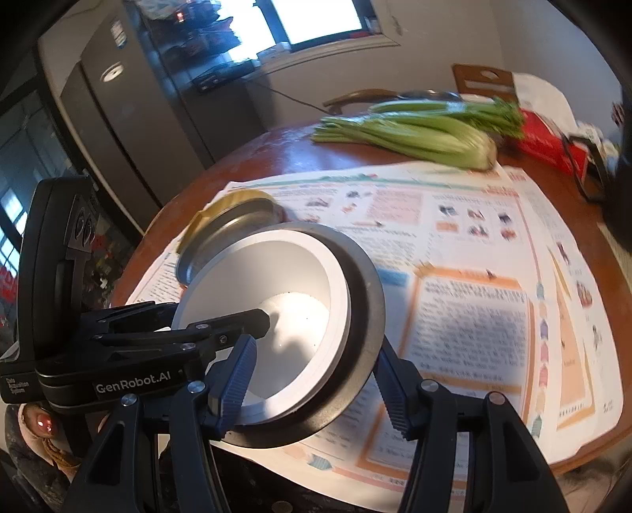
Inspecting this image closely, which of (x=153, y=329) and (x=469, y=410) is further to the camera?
(x=153, y=329)

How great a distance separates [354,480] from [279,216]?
0.241m

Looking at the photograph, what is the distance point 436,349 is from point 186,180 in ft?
3.926

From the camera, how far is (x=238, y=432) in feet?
0.299

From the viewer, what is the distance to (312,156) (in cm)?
45.3

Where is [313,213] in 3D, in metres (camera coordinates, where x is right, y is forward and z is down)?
(0.001, 0.305, -0.080)

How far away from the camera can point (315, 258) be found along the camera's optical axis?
4.81 inches

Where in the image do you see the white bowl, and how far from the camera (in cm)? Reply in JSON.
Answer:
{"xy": [292, 276], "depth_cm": 15.6}

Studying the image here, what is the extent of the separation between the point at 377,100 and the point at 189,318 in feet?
4.582

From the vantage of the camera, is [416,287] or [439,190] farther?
[439,190]

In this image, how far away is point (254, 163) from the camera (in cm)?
52.9

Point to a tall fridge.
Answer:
(130, 110)

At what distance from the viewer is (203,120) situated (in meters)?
0.851

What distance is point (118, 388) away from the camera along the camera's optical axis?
0.222ft

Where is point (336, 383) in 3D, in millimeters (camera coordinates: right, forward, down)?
(10, 93, 44)

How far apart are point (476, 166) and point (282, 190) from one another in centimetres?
30.5

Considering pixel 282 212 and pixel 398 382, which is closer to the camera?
pixel 398 382

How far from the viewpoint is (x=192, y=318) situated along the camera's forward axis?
0.140 meters

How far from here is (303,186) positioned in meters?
0.362
